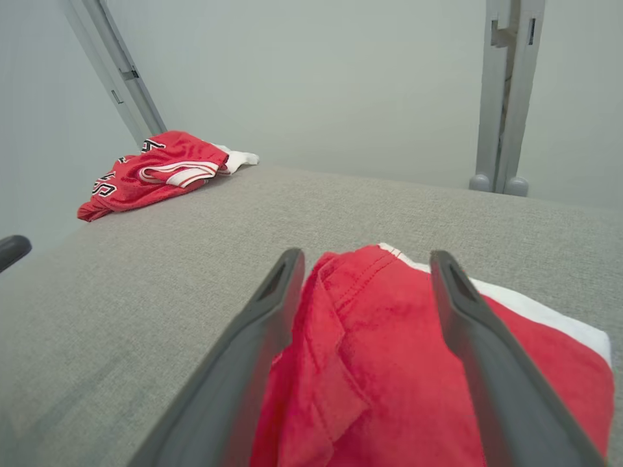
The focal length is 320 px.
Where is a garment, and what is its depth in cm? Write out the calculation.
Location: (180, 161)
Edge pixels: (92, 190), (218, 148)
Apparent span = √((218 − 92)² + (190 − 148)²) = 133 px
Physical span ≈ 19.9 cm
Depth = focal length × physical span / apparent span = 320 × 19.9 / 133 = 47.9 cm
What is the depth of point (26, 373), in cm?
26.0
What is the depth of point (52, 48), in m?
0.72
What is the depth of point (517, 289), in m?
0.23
